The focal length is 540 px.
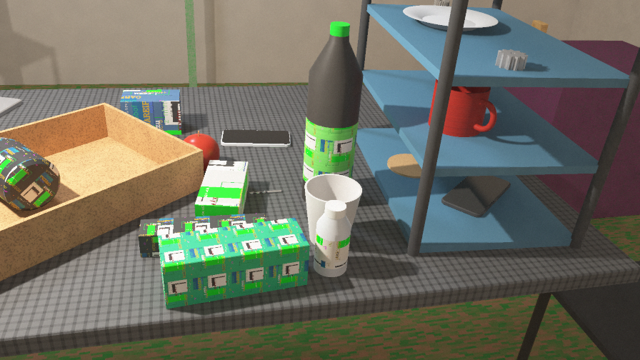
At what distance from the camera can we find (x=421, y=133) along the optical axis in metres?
0.89

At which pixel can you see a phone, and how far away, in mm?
(256, 138), 1156 mm

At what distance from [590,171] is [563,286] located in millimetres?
181

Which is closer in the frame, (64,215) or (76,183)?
(64,215)

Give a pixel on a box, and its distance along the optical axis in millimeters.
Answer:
[232, 261], 705 millimeters

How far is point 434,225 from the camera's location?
901 mm

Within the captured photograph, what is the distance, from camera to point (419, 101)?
1.01m

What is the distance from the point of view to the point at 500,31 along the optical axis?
0.96 m

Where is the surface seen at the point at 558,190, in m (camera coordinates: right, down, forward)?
(1.065, 0.046, 2.407)

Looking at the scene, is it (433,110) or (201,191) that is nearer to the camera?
(433,110)

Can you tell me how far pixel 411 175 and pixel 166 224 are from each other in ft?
1.56

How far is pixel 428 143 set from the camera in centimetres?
75.2

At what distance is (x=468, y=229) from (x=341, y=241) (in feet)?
0.84

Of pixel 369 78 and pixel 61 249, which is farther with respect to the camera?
pixel 369 78

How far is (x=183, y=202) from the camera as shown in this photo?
93.5cm

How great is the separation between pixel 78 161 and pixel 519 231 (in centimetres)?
81.3

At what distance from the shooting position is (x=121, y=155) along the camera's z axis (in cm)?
106.2

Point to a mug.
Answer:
(466,111)

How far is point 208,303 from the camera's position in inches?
28.44

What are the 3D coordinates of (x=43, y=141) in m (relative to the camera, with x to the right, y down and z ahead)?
(-0.523, -0.074, 1.021)
